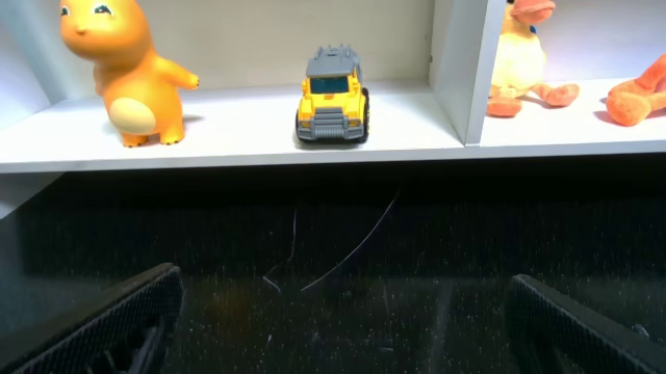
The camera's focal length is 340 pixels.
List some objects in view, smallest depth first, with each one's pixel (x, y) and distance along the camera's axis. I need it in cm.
1. yellow toy truck: [334, 104], 27.0 cm
2. orange dinosaur toy: [629, 103], 27.6 cm
3. orange dinosaur toy: [138, 86], 29.9 cm
4. yellow plush duck: [520, 62], 31.5 cm

